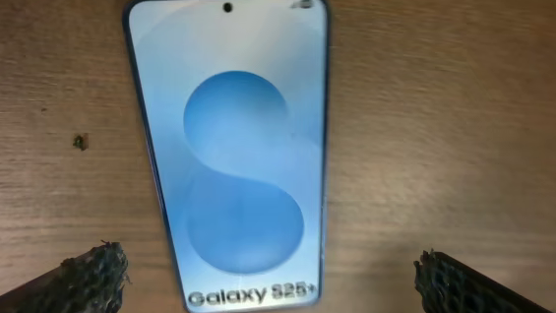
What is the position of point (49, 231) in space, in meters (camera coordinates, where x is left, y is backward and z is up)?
(0.110, -0.153, -0.036)

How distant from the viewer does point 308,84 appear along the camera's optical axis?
0.426 ft

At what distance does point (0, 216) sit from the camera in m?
0.15

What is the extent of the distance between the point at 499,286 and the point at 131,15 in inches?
5.39

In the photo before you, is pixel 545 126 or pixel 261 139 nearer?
pixel 261 139

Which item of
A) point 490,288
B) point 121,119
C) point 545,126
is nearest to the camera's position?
point 490,288

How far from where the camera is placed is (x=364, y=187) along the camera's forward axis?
0.16 m

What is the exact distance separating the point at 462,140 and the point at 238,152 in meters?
0.11

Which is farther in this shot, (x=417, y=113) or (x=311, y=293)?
(x=311, y=293)

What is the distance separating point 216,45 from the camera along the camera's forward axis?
0.396ft

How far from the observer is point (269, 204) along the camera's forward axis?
15.1cm

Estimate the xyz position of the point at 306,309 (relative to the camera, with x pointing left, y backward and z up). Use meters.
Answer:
(-0.017, -0.194, -0.093)

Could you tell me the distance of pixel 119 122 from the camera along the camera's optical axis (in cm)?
13.7

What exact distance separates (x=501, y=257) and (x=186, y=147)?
19.8 cm

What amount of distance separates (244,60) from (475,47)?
10.4 cm

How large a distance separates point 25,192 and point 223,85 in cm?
10.5

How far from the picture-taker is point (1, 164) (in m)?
0.14

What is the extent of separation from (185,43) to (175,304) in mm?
142

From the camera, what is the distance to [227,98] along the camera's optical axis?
129mm

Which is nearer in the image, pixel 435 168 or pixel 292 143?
pixel 292 143

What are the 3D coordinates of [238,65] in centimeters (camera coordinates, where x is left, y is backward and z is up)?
(1.5, -12.4, 3.5)

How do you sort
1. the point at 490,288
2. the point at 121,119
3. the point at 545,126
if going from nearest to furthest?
the point at 490,288 < the point at 121,119 < the point at 545,126

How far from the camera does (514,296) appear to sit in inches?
2.65
